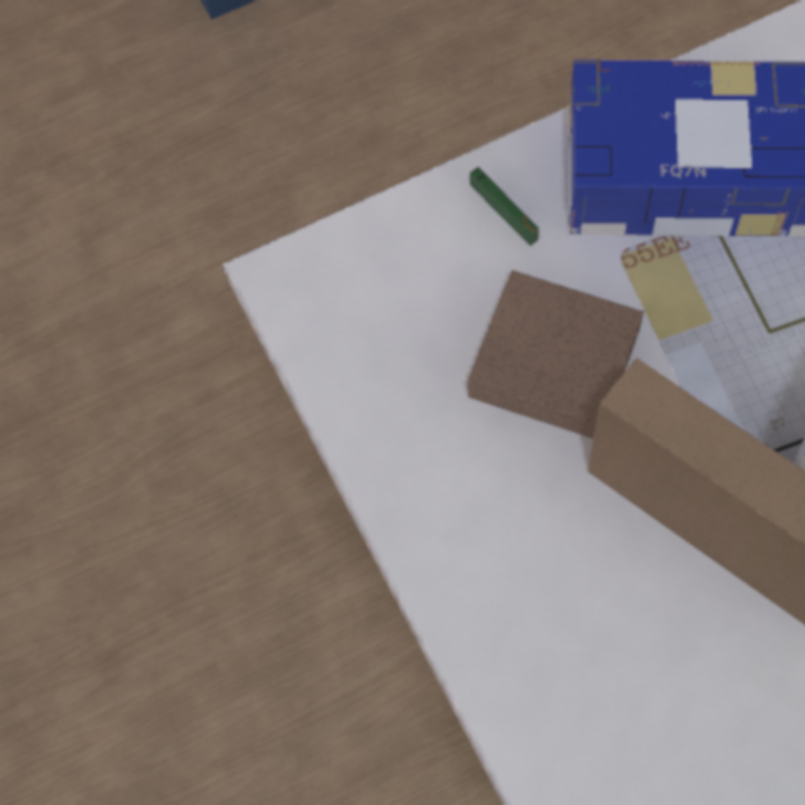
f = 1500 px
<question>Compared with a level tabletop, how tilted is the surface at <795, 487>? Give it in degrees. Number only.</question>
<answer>0</answer>
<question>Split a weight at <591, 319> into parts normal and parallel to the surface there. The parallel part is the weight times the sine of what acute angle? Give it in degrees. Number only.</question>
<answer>0</answer>
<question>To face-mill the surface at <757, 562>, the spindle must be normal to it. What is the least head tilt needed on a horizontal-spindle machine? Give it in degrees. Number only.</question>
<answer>0</answer>
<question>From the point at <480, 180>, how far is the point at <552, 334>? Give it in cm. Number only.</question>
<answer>13.1</answer>
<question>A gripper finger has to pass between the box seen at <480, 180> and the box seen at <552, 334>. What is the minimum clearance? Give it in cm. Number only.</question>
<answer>3.4</answer>
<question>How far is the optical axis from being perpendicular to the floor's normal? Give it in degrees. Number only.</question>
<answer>67</answer>
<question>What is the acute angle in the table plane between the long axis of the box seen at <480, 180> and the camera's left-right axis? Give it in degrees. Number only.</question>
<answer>51</answer>
